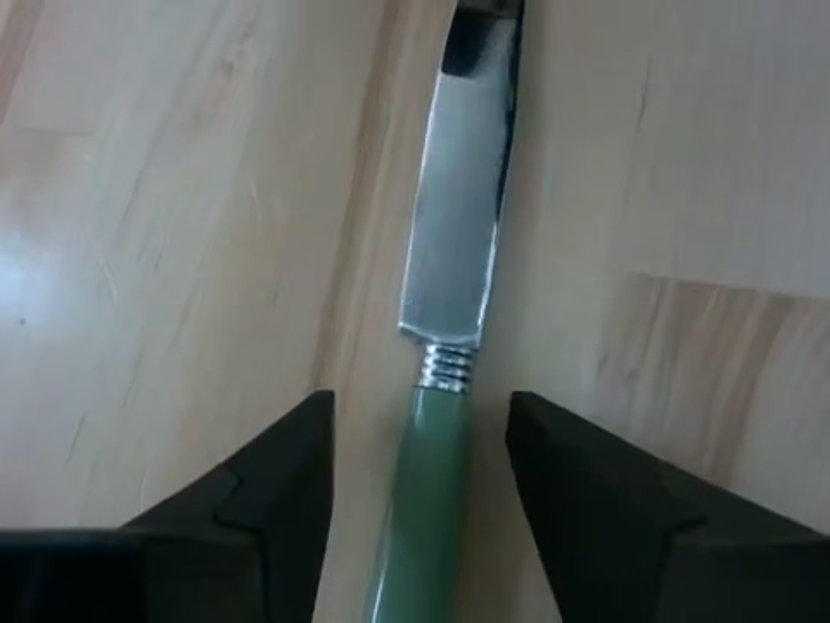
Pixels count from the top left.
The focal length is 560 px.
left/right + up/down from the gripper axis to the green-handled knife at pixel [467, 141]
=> 0.8 centimeters to the right / 5.0 centimeters up
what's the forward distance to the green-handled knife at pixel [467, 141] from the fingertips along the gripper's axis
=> around 1.9 centimeters
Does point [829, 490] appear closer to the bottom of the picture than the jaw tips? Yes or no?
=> yes
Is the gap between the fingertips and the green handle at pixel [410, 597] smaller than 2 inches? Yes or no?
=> yes
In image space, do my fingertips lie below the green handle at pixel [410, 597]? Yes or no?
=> no
